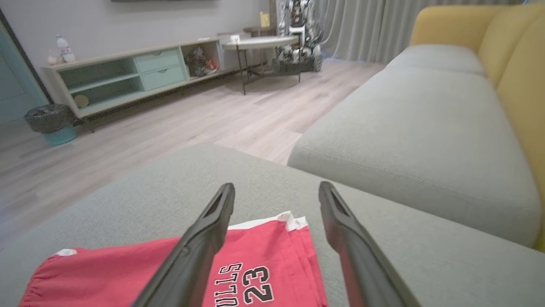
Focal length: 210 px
The vector from the surface at column 94, row 23 to the surface at column 174, row 281 has a length of 8.2 feet.
The vector from the surface at column 44, row 163 to the surface at column 49, row 123 has a length of 1.0 feet.
The vector from the surface at column 50, row 199 to the surface at column 167, row 109 has a length of 4.0 feet.
